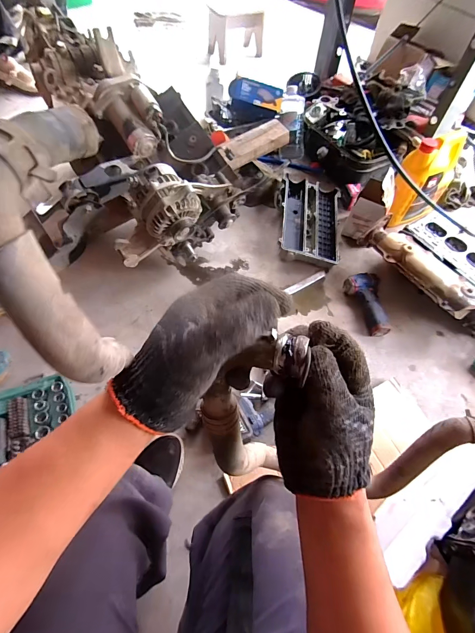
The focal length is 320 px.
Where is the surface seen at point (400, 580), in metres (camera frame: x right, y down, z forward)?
(0.263, 0.424, 0.519)

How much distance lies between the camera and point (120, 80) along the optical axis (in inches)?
31.05

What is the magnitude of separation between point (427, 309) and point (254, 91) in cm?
96.6

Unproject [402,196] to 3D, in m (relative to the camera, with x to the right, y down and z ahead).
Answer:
(0.554, -0.403, 1.080)

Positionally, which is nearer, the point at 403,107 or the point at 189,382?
the point at 189,382

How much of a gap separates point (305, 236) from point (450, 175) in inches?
21.36

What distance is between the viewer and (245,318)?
20.7 cm

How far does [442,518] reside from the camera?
0.569m

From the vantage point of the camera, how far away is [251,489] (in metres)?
0.487

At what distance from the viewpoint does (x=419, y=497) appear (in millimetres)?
637

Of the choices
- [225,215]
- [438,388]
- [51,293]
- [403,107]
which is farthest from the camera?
[403,107]

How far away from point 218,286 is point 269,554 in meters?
0.357

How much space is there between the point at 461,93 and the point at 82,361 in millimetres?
1534

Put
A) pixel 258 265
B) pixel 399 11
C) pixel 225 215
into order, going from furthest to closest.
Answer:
pixel 399 11 > pixel 258 265 > pixel 225 215

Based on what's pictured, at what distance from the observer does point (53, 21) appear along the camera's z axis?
2.913 feet

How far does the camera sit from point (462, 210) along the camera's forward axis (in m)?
1.275

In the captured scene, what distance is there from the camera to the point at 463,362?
0.905 meters

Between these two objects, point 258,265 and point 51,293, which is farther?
point 258,265

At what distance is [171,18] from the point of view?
78.94 inches

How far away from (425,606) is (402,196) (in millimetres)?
1063

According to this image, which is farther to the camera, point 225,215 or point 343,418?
point 225,215

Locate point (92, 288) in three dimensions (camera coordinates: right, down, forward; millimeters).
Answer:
(-460, -89, 1026)

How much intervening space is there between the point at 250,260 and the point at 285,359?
0.875 metres
